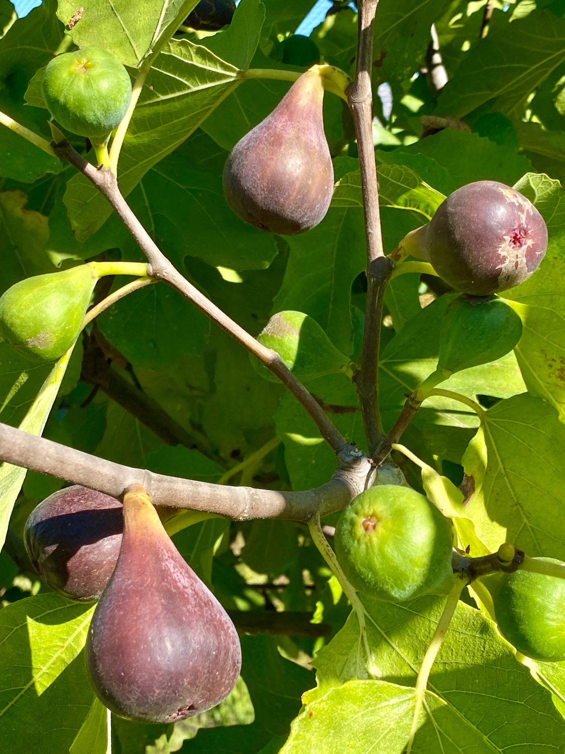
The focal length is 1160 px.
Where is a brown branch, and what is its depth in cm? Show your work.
Position in the image: (196, 295)
Edge pixels: (53, 143), (345, 446)
Size in pixels = sqrt((345 - 53)^2 + (446 - 143)^2) = 421 px
Actual size ≈ 16.0 cm
Distance = focal length * actual size / size in pixels = 1160 * 16.0 / 421 = 44.1 cm
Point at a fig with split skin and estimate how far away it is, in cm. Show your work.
Position in the image: (158, 629)
Edge pixels: (135, 491), (174, 719)
Size in pixels = sqrt((174 - 135)^2 + (719 - 491)^2) = 231 px
Actual size ≈ 7.1 cm
Distance = focal length * actual size / size in pixels = 1160 * 7.1 / 231 = 35.7 cm
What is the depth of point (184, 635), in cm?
35.0
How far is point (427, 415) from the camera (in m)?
0.57
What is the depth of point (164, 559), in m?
0.36
